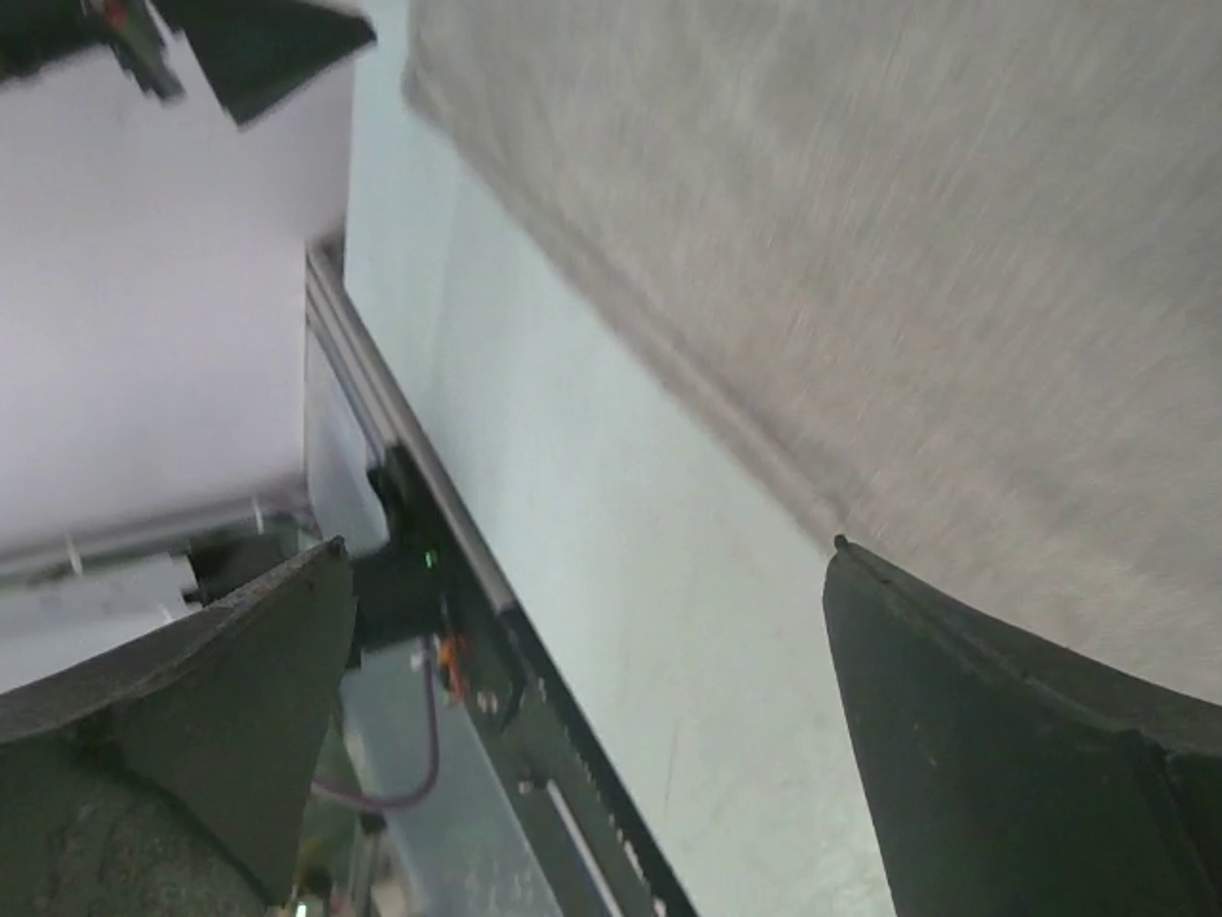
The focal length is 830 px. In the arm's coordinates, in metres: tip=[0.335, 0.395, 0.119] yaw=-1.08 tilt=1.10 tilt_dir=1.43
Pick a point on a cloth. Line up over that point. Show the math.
Cloth: at (980, 239)
Going straight down, the gripper lands at: (954, 451)
Gap right in the image ≈ -0.001 m
Gap up in the image ≈ 0.051 m
Image right, in the arm's axes = (cos(yaw), sin(yaw)) = (cos(-1.08), sin(-1.08)) = (0.471, -0.882)
Image up, in the arm's axes = (-sin(yaw), cos(yaw)) = (0.882, 0.471)
Move = gap right × image right + gap up × image up = -0.001 × (0.471, -0.882) + 0.051 × (0.882, 0.471) = (0.045, 0.025) m
New position = tip + move = (0.335, 0.395) + (0.045, 0.025) = (0.380, 0.420) m
Distance to move = √(0.045² + 0.025²) = 0.051 m
Lined up to begin with (within 0.02 m)? 0.051 ≥ 0.02, so no
